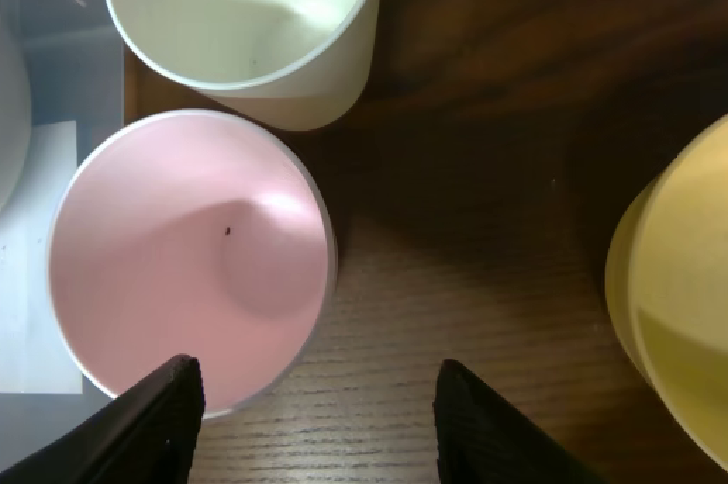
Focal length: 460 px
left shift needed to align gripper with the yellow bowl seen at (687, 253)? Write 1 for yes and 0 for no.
0
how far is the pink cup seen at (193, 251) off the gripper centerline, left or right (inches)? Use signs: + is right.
-1.9
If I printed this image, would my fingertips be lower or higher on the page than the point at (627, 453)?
higher
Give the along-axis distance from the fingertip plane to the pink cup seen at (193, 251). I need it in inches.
3.6
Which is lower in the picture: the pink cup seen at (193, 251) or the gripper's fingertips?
the gripper's fingertips
